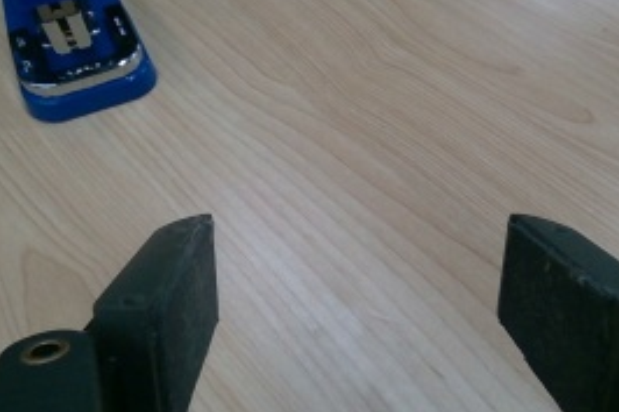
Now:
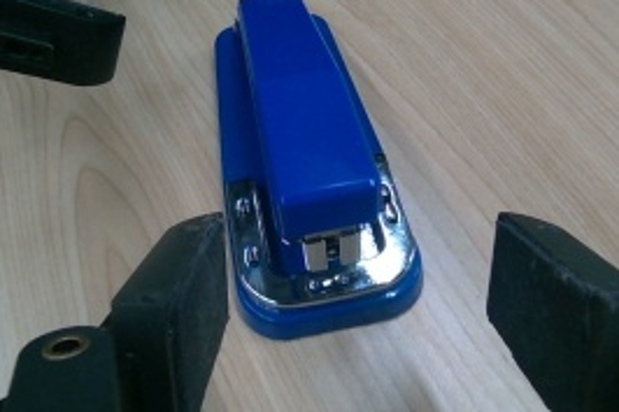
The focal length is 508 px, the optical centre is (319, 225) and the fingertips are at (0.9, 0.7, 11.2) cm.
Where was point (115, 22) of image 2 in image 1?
out of view
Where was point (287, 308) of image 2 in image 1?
[58, 94]
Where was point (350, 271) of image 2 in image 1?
[94, 60]
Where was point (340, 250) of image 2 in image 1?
[72, 30]
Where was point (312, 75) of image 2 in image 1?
out of view
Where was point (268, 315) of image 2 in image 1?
[44, 100]
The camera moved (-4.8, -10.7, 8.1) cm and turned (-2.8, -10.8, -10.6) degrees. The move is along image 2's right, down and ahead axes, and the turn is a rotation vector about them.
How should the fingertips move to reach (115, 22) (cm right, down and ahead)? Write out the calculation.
In image 1: out of view, so can't triangulate
Depth by eye ≈ 14.2 cm
Right of the camera = (x - centre x) × depth / focal length = (115 - 319) × 14.2 / 508 = -5.7 cm
Down from the camera = (y - centre y) × depth / focal length = (22 - 225) × 14.2 / 508 = -5.7 cm
Offset = (right, down, depth) - fingertips = (-5.7, -5.7, 14.2) - (0.9, 0.7, 11.2) = (-6.6, -6.4, 3.0) cm
Between the fingers? no
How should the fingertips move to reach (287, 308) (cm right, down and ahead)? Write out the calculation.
In image 1: (58, 94)
Lens distortion: small
Without the rotation = (58, 94) rotated by (2.8, 10.8, 10.6) degrees = (194, 42)
Disparity in y = 42 - 308 = -266 px
Pixels from centre = 42 - 225 = -183 px
Depth = (focal length × move down - pixels from centre × move ahead) / disparity = (508 × (-10.7) - (-183) × 8.1) / (-266) = (-5435.6 - (-1482.3)) / (-266) = -3953.3 / (-266) = 14.9 cm
Right of the camera = (x - centre x) × depth / focal length = (287 - 319) × 14.9 / 508 = -0.9 cm
Down from the camera = (y - centre y) × depth / focal length = (308 - 225) × 14.9 / 508 = 2.4 cm
Offset = (right, down, depth) - fingertips = (-0.9, 2.4, 14.9) - (0.9, 0.7, 11.2) = (-1.8, 1.7, 3.7) cm
Between the fingers? no
